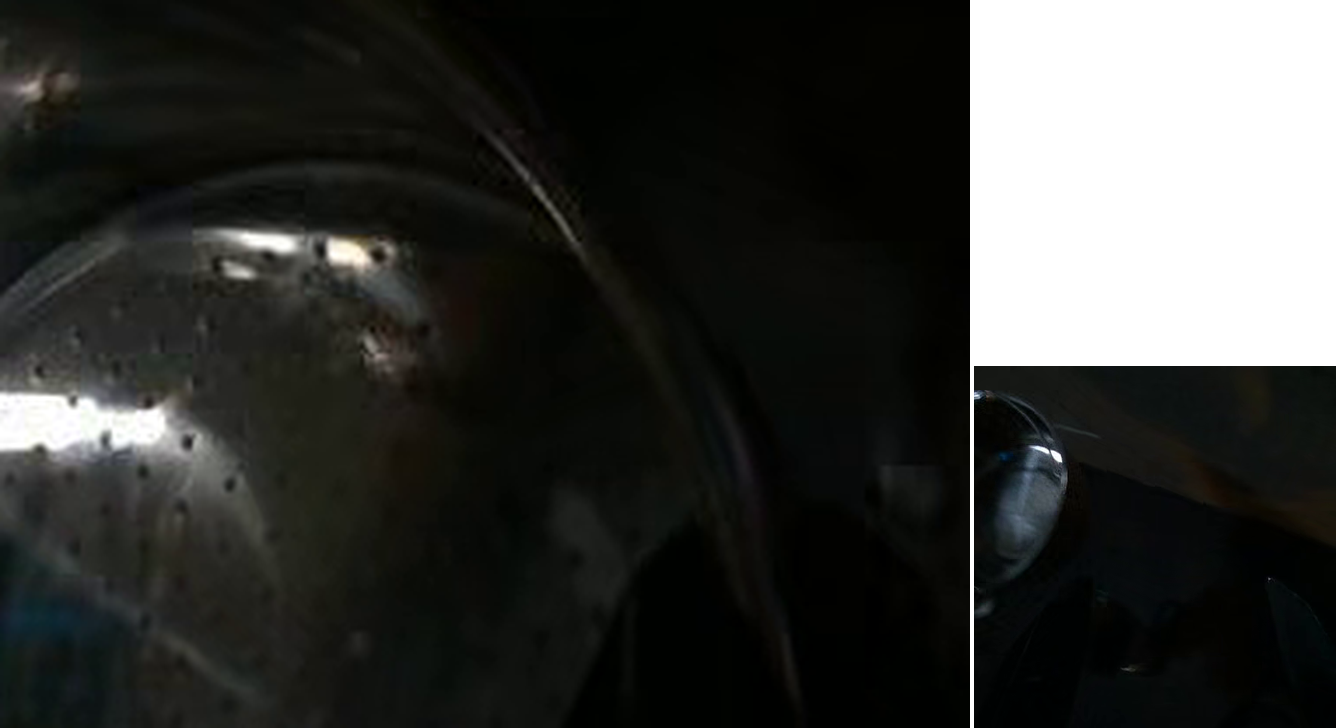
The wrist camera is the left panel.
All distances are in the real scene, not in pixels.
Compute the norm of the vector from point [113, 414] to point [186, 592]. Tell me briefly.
0.9 in or so.

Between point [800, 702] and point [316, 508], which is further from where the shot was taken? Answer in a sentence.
Point [316, 508] sits farther back.

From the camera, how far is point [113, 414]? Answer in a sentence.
Point [113, 414] sits about 6.6 in away.

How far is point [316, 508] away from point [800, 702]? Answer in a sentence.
I get 3.4 in.

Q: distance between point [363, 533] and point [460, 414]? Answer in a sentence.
I'd say 0.7 in.

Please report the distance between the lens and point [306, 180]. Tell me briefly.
Looks like 6.1 in.

